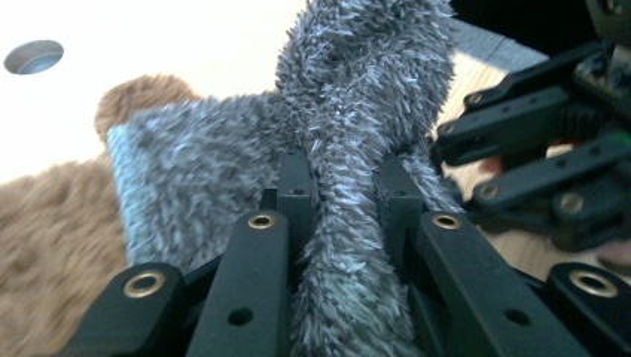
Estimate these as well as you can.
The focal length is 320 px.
- does the spot at (282, 156) sit further than 20 cm away from the lens
(Y/N)
- N.
- So how far is the spot at (445, 118) from the spot at (335, 20)?
- Going straight from the spot at (445, 118) to the spot at (335, 20) covers 19.4 cm.
- Can you estimate how far the spot at (432, 40) is from the spot at (369, 103)?
- The actual distance between the spot at (369, 103) and the spot at (432, 40) is close to 2.8 cm.
- When you look at this photo, can you tell me which of the two, the spot at (445, 118) or the spot at (335, 20), is positioned farther away from the camera that took it?
- Of the spot at (445, 118) and the spot at (335, 20), the more remote from the camera is the spot at (445, 118).
- Given 7 cm, is the spot at (432, 40) nearer the camera than that? (Y/N)
- N.
- How far is the spot at (247, 150) from where the picture was taken?
- The scene depth at the spot at (247, 150) is 11.0 cm.
- If I drew a straight line from the spot at (407, 208) to the spot at (282, 156), how long would it be?
- The segment joining the spot at (407, 208) and the spot at (282, 156) has a length of 4.1 cm.
- Give the depth of the spot at (369, 103) relative to the camera.
- In this image, the depth of the spot at (369, 103) is roughly 9.8 cm.
